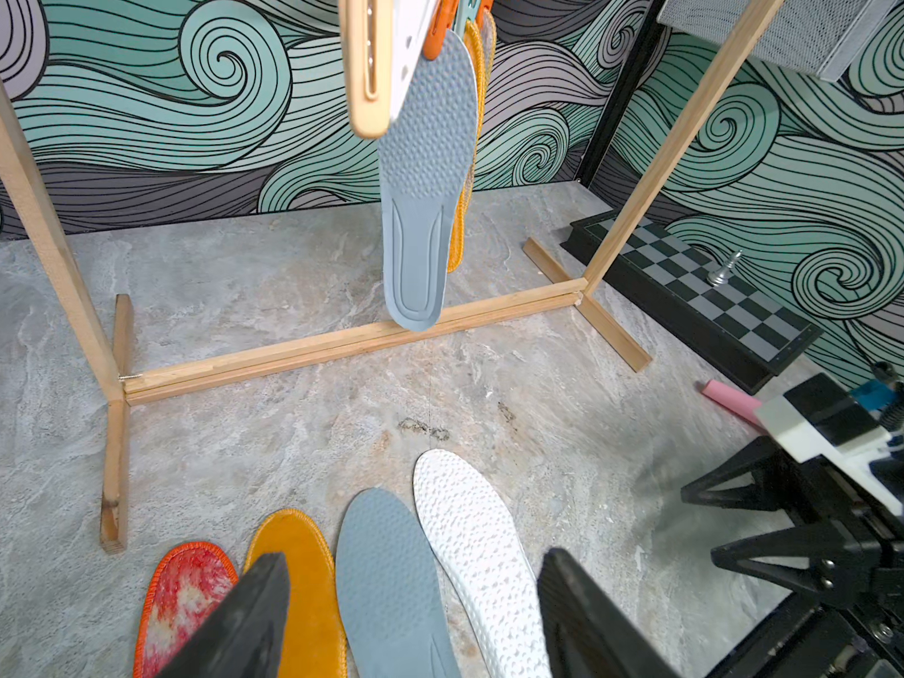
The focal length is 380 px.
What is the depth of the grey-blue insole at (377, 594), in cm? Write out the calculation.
Physical size ≈ 8.2 cm
Edge pixels: (338, 604), (438, 581)
Size in pixels = √((438 - 338)² + (604 - 581)²) = 103 px
Distance from the camera = focal length · physical size / size in pixels = 380 · 8.2 / 103 = 30.3 cm
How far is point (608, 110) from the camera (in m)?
0.843
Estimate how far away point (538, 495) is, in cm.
38.3
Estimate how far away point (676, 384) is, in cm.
51.4
